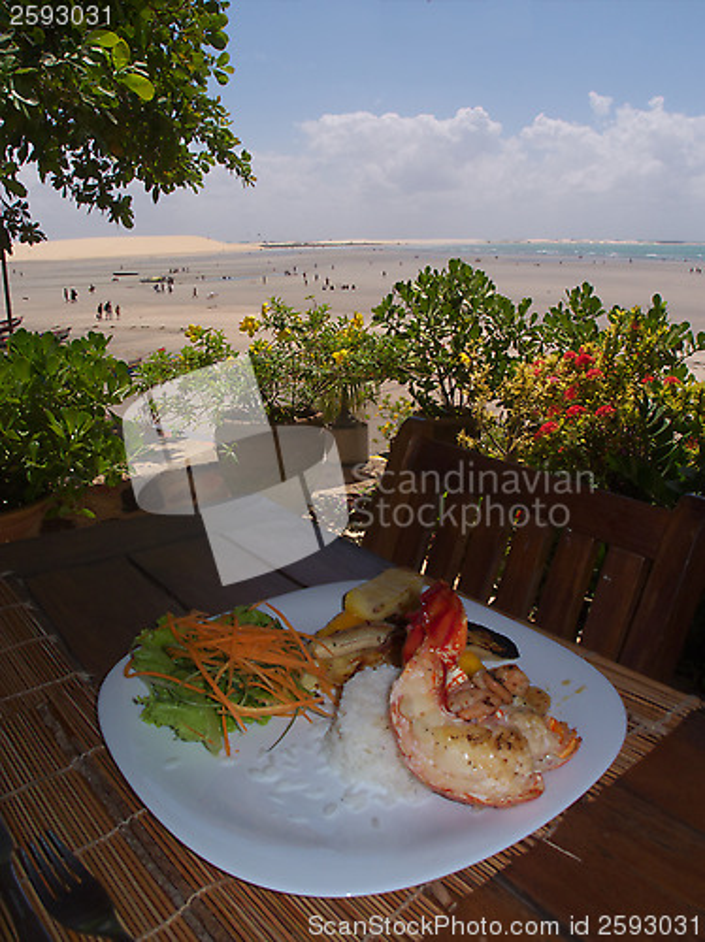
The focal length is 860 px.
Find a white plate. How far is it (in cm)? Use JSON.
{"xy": [313, 794], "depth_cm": 49.3}
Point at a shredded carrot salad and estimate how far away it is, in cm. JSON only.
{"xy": [225, 671], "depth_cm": 55.8}
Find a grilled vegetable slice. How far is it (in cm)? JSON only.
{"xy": [385, 596], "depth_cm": 60.9}
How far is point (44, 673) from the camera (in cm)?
61.7
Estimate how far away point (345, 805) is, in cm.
48.5
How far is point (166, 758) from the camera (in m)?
0.51
